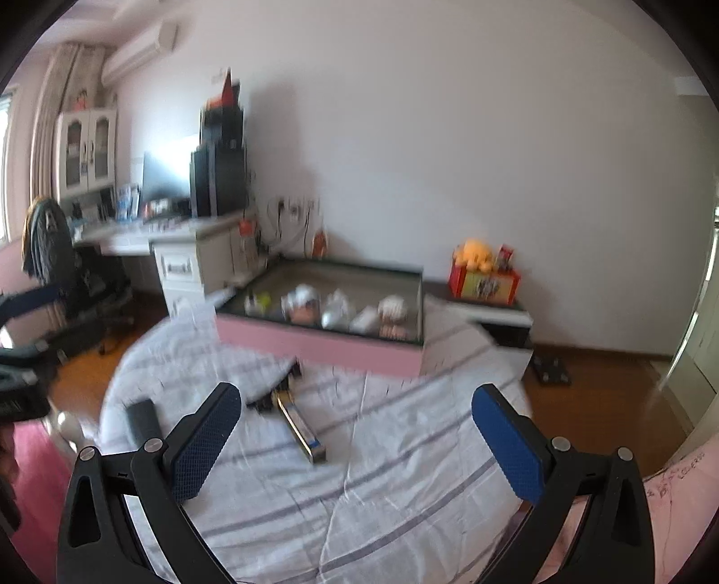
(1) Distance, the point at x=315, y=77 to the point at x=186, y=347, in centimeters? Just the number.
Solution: 143.9
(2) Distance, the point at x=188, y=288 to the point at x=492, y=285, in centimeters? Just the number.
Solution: 140.7
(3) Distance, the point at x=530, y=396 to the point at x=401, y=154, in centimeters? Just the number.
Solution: 139.1
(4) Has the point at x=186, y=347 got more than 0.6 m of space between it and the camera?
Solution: No.
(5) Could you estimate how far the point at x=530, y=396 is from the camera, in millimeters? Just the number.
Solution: 1180
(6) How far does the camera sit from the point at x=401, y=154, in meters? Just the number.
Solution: 1.191
